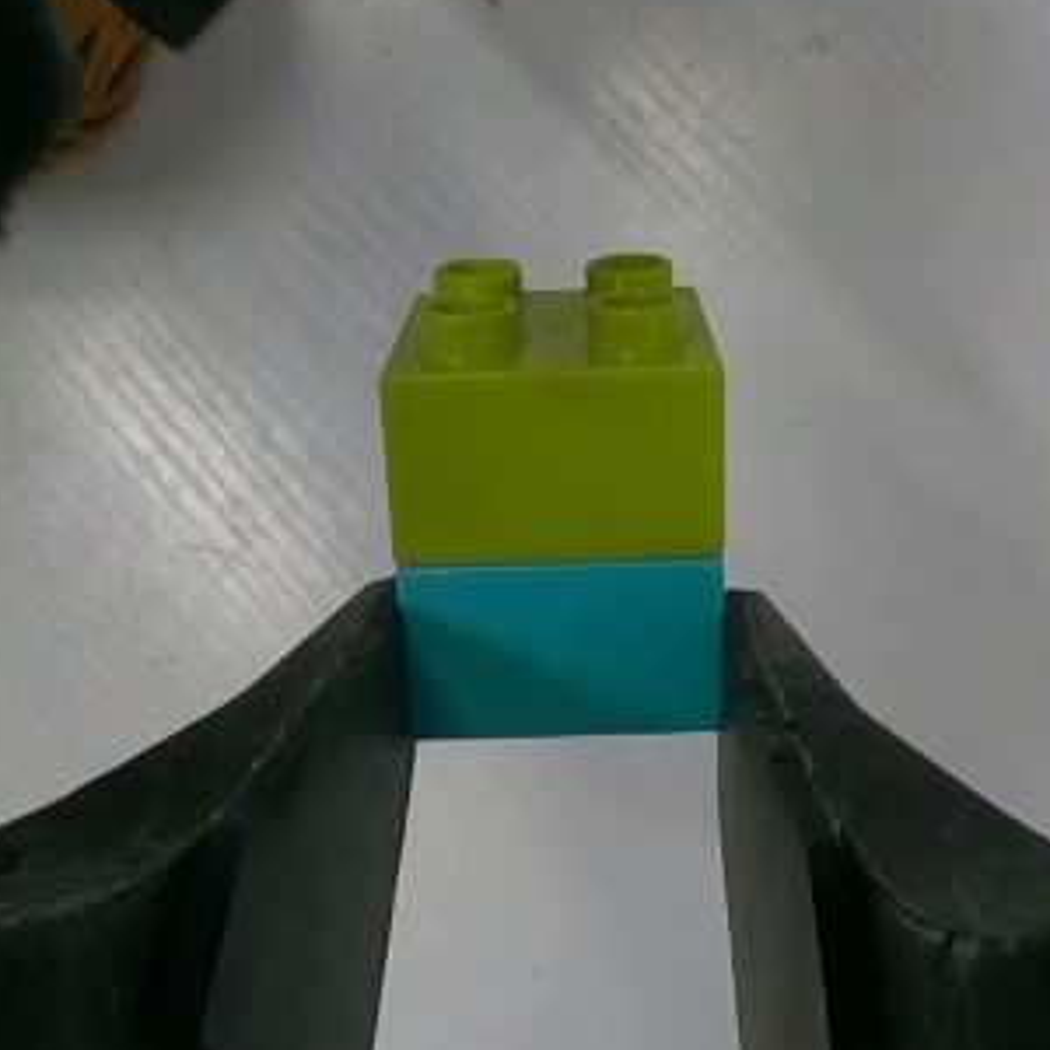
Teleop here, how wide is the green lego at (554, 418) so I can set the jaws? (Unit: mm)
About 31 millimeters.

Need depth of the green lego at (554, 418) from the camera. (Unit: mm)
About 127 millimeters.

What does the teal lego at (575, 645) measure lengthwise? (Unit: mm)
About 30 millimeters.

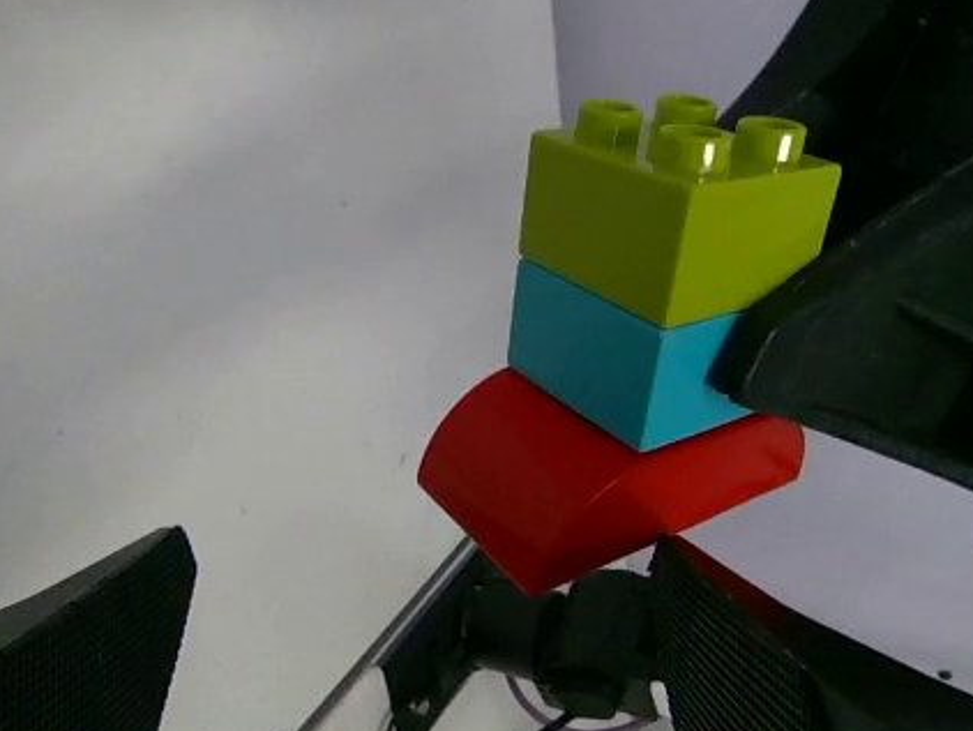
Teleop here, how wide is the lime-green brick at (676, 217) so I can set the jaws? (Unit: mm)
About 43 millimeters.

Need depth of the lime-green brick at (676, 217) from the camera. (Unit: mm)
About 112 millimeters.

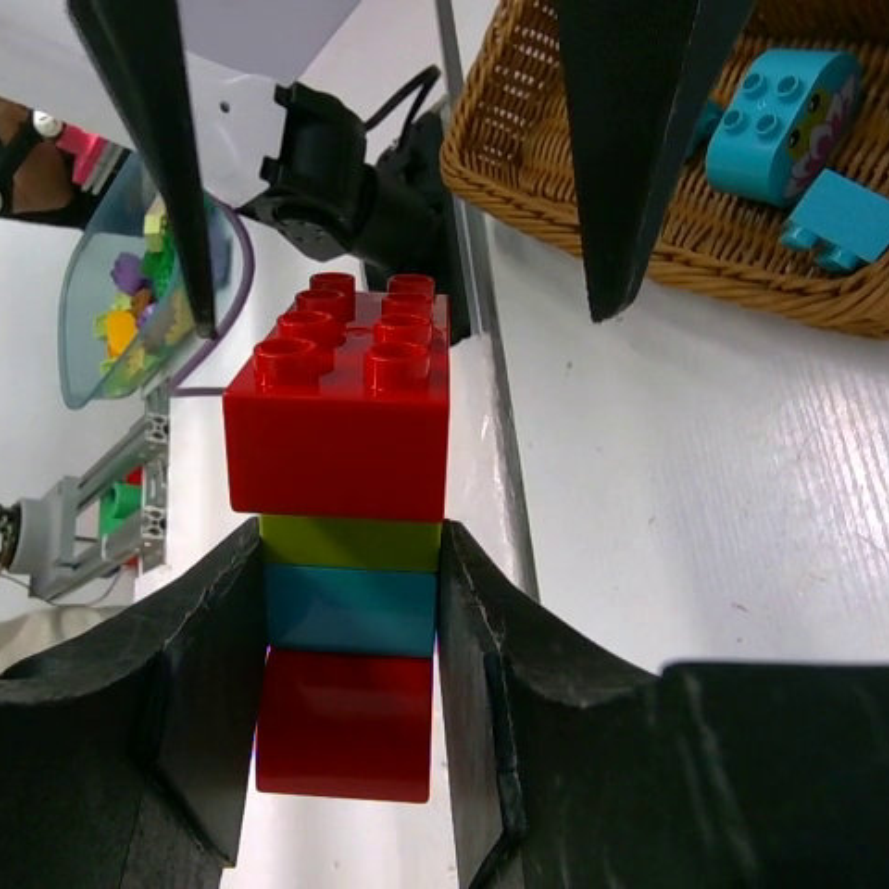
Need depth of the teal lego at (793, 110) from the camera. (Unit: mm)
About 291 millimeters.

